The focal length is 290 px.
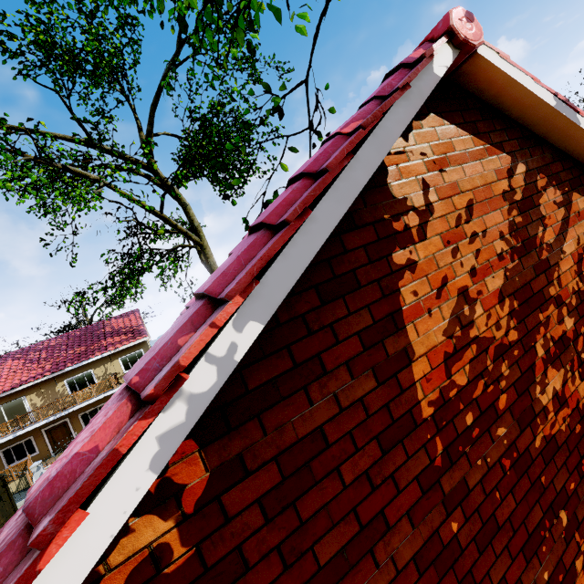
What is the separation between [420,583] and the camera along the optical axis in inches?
69.4

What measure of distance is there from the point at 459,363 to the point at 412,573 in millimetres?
1347

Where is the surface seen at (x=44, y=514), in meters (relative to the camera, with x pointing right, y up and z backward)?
(-0.83, -0.74, -0.98)

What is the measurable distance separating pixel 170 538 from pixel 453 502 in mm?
1789

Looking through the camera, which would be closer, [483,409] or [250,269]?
[250,269]

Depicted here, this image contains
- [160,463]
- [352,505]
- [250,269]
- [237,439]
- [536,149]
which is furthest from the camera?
[536,149]

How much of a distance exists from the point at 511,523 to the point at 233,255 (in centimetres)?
278

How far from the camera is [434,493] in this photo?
1.91 meters

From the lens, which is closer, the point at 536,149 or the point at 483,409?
the point at 483,409

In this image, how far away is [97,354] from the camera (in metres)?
24.1

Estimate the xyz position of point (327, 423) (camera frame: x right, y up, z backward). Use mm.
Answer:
(202, -758, -1680)

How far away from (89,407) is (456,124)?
98.2 feet

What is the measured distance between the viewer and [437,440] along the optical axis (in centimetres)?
200

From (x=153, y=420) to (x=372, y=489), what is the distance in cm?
137

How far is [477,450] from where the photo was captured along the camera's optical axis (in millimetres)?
2135

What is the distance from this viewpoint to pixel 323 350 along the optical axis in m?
1.75

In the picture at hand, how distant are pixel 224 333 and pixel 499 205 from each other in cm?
290

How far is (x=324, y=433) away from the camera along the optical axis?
166cm

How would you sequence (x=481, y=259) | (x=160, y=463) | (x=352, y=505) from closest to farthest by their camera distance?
(x=160, y=463) < (x=352, y=505) < (x=481, y=259)

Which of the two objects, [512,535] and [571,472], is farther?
[571,472]

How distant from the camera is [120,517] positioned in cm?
99

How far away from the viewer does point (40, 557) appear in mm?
890

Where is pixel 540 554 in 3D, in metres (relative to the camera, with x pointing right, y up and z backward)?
(1.90, -2.01, -2.23)
